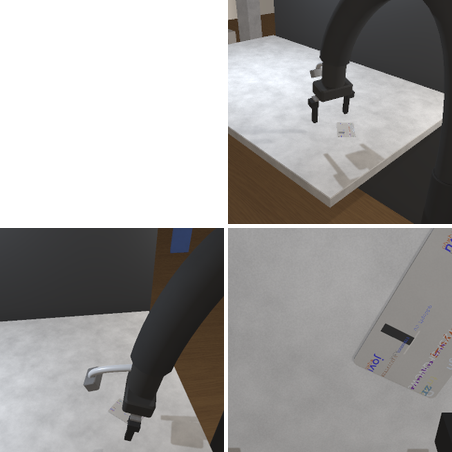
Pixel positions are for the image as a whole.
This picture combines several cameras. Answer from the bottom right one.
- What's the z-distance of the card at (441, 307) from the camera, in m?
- 0.174m
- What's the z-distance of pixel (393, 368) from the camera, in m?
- 0.187m
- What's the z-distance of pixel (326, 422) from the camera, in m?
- 0.201m
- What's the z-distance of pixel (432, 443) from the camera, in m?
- 0.212m
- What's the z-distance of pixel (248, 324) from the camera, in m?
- 0.174m
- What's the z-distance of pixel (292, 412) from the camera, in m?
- 0.197m
